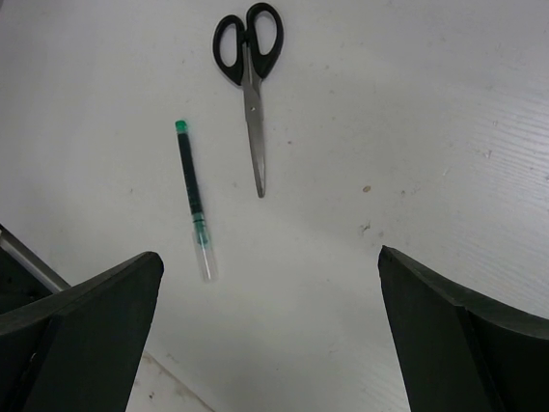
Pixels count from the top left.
> Which one is deeper in the image, the spot at pixel (529, 342) or the spot at pixel (381, 237)? Answer in a sentence.
The farther one is the spot at pixel (381, 237).
> Does the spot at pixel (338, 333) appear closer to the camera than the spot at pixel (81, 315) in this picture? True or false?
False.
> how far between the spot at pixel (221, 338) and the spot at pixel (276, 300)
[cm] Tell me briefly.
Close to 5.7 centimetres.
